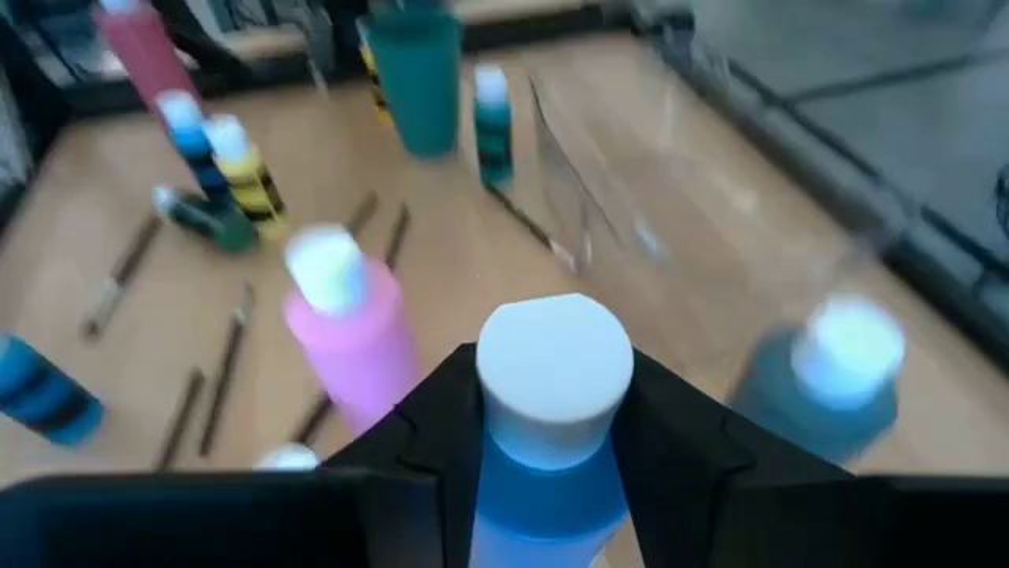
Turned upside down by a half turn, would the image show the small green paint bottle near 212,220 in its left half? no
If a lamp at the camera lit two equally pale objects, which would get more light, the small green paint bottle near 212,220 or the pink bottle near 344,314? the pink bottle
If the white cap near 555,352 and the pink bottle near 344,314 traded places in a tray, with the white cap near 555,352 moving to where the pink bottle near 344,314 is, which way in the image would the white cap near 555,352 move, right or left? left
Placing a thin print of this photo face down on a lightbox and looking down through the paper, which side would the pink bottle near 344,314 appear on: right or left? right
If the small green paint bottle near 212,220 were slid straight up to the top edge of the photo, would it still be in the left half? yes
Judging sizes from this photo as if everything were the same distance away, would you underestimate or overestimate the size of the small green paint bottle near 212,220 relative to the pink bottle near 344,314? underestimate
